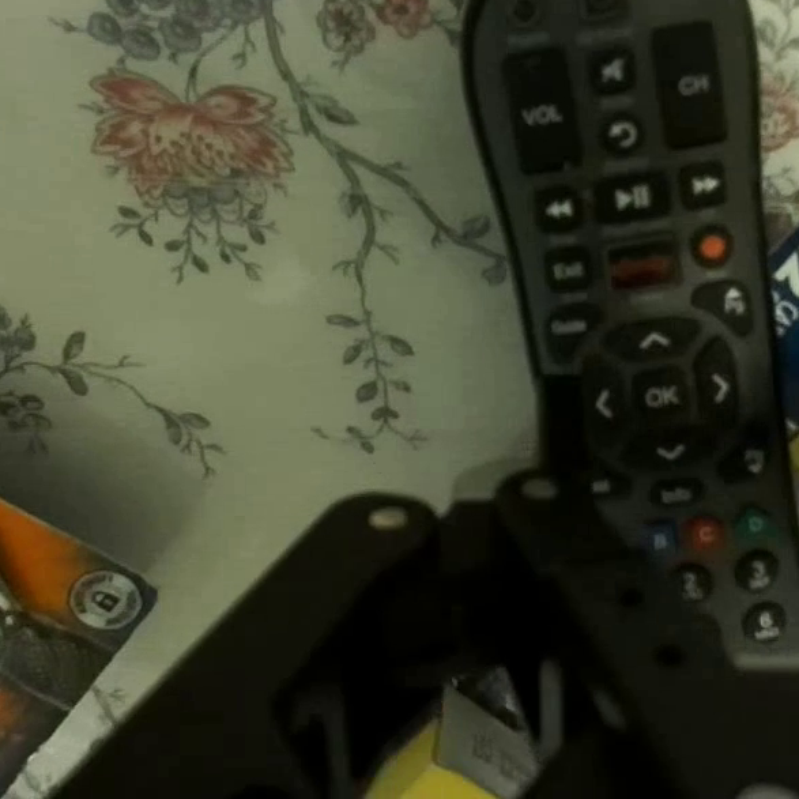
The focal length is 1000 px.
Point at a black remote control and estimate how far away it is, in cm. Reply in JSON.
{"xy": [610, 48], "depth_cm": 15.6}
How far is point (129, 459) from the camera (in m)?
0.226
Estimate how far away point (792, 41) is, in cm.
19.9
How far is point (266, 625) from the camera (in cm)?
9.9
